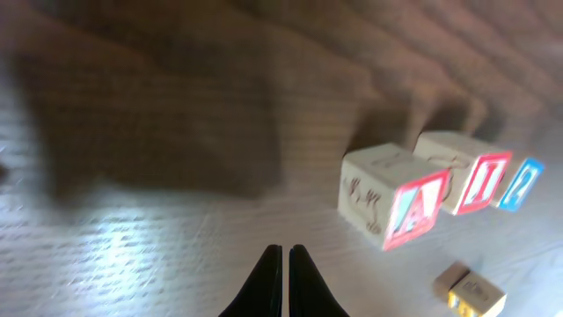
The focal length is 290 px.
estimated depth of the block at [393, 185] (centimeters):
10
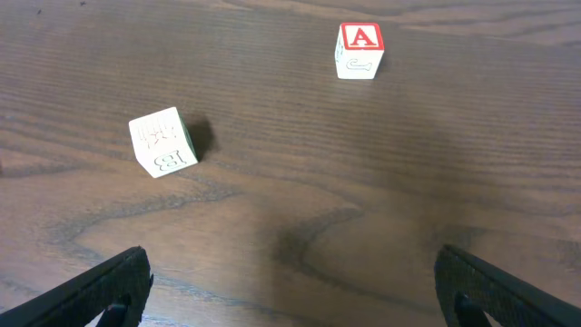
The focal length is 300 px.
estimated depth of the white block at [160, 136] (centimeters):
18
